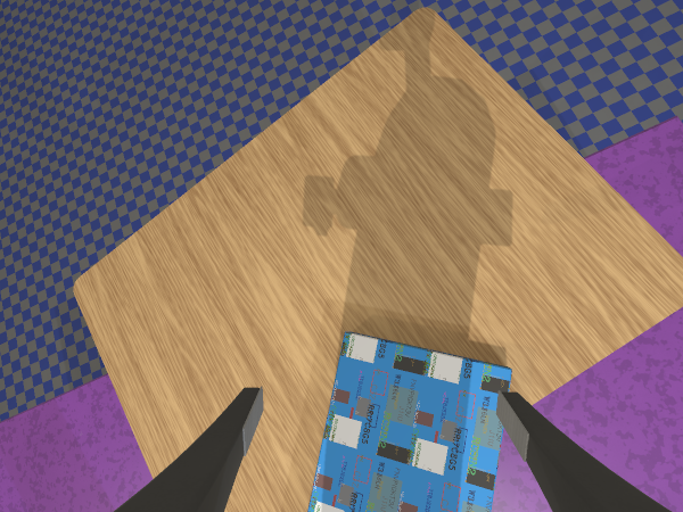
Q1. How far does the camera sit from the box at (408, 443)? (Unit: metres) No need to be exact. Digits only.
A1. 0.26

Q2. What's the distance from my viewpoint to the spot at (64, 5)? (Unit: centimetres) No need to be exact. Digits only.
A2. 151

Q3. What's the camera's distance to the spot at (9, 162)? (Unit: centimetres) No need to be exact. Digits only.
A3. 143

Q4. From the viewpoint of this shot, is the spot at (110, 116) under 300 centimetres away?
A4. yes

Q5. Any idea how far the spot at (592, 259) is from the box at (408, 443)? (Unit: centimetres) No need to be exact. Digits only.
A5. 18

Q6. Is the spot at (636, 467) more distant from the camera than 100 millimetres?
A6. yes

